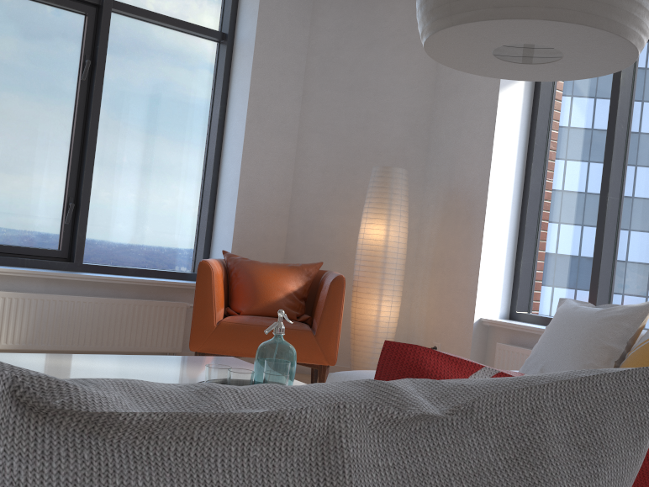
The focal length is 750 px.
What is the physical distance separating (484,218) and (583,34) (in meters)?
3.30

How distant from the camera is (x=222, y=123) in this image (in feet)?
18.7

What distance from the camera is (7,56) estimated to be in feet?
16.2

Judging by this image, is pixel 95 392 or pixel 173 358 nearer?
pixel 95 392

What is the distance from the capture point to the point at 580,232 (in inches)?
192

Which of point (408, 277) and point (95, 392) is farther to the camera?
point (408, 277)

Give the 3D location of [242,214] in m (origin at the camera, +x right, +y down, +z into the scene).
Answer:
(-0.60, -0.21, 5.45)

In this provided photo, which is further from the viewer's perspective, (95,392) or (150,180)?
(150,180)

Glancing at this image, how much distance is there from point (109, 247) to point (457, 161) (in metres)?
2.56

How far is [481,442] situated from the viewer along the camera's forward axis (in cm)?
40

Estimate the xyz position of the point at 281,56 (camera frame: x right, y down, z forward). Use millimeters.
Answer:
(-321, -1388, 5571)

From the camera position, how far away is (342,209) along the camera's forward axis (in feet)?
18.4

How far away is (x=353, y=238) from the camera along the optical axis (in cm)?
558

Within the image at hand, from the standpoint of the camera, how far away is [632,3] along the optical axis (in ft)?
5.51

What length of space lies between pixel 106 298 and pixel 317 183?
1.75 m

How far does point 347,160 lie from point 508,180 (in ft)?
4.01

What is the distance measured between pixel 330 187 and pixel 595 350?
308 cm

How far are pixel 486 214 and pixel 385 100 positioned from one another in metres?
1.23

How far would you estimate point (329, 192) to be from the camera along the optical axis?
5.62 m

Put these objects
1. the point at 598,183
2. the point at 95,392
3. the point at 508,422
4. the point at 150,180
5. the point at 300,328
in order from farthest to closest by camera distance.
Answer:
the point at 150,180 > the point at 598,183 > the point at 300,328 > the point at 508,422 > the point at 95,392

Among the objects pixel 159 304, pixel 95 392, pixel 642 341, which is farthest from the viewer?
pixel 159 304

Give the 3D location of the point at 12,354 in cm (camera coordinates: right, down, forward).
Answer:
(-105, 37, 252)

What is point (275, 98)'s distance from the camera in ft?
18.2
